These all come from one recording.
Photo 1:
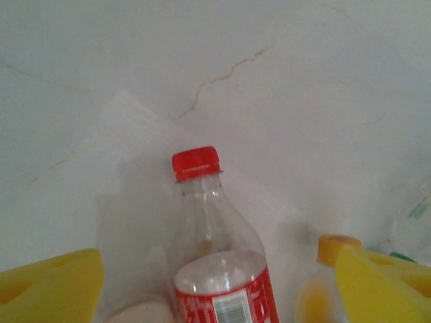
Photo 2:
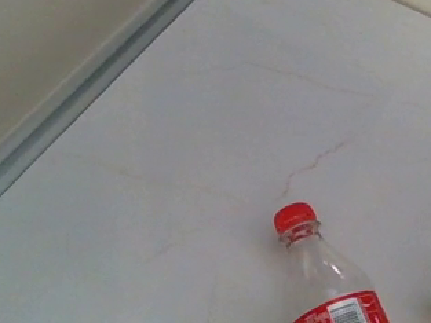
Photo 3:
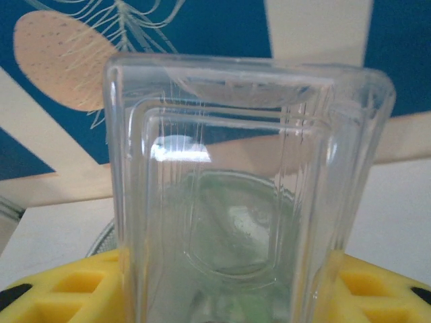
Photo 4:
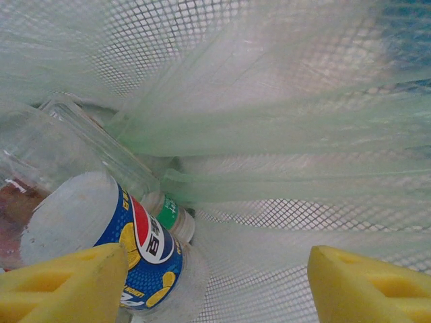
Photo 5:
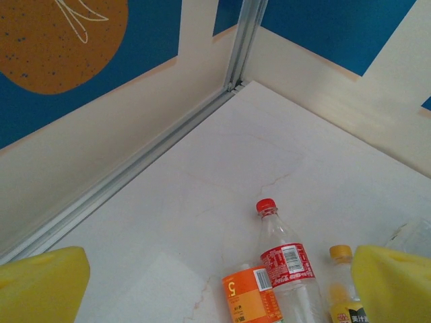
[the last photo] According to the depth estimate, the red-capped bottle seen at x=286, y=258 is 13.3 inches from the camera.
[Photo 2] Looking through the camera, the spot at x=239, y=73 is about 20.2 inches away.
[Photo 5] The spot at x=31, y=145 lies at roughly 12.1 inches from the camera.
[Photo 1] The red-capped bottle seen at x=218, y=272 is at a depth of 6.2 inches.
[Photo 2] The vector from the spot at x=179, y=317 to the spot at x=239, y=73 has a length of 9.5 inches.
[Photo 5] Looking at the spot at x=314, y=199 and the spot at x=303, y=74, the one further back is the spot at x=303, y=74.
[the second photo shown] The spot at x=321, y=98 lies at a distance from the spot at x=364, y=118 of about 1.7 inches.
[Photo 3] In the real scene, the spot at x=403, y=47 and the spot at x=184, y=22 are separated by 11.8 inches, point to point.
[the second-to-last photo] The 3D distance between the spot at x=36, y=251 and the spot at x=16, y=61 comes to 7.0 inches.
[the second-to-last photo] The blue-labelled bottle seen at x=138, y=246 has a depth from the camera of 5.8 inches.
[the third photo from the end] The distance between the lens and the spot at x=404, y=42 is 14.0 inches.
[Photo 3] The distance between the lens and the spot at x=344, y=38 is 14.0 inches.
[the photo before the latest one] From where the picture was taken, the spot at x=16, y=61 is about 8.5 inches away.
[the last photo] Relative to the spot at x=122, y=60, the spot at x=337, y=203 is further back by 5.2 inches.
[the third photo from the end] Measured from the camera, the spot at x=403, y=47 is 14.2 inches away.
